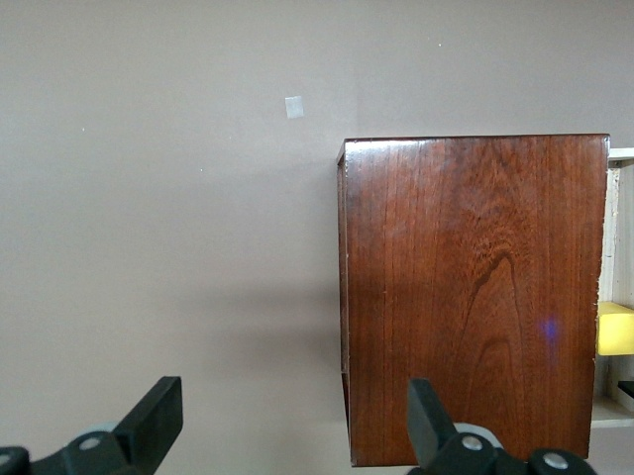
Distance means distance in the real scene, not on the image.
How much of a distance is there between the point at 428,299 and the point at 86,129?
0.54m

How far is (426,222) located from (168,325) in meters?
0.44

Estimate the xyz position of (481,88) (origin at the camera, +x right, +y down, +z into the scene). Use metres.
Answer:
(0.238, -0.226, 0.561)

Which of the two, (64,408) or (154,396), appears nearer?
(154,396)

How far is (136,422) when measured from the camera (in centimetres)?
11.7

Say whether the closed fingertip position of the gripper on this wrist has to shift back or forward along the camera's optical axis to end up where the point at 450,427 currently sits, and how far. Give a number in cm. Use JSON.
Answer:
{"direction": "back", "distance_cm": 4.9}

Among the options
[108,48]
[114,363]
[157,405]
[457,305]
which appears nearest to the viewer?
[157,405]

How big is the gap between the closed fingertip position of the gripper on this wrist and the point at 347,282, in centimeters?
22.7

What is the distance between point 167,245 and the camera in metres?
0.59

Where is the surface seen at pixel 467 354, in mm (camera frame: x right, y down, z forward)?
(151, 116, 393)

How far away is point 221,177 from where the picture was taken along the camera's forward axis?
574 mm

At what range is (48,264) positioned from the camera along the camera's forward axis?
0.59 metres

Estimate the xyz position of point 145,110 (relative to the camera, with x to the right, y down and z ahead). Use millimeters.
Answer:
(-257, -193, 560)

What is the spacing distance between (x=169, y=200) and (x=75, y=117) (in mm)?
181

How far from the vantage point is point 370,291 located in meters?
0.39

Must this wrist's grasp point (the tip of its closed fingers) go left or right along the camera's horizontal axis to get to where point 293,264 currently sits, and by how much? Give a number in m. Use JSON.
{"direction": "left", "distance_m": 0.030}

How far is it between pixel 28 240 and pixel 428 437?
2.201ft

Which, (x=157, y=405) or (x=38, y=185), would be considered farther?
(x=38, y=185)

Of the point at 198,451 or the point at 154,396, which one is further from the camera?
the point at 198,451

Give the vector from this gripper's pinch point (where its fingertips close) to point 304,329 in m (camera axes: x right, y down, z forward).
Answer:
(-0.014, 0.075, 0.439)

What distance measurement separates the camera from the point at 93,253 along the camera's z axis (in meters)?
0.59

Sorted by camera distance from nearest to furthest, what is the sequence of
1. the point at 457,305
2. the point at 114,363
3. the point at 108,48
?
1. the point at 457,305
2. the point at 108,48
3. the point at 114,363

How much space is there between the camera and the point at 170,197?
0.58 metres

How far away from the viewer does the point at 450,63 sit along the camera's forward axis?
1.826ft

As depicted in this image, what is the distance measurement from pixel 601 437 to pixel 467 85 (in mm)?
615

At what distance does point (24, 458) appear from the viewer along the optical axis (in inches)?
3.92

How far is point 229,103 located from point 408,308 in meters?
0.39
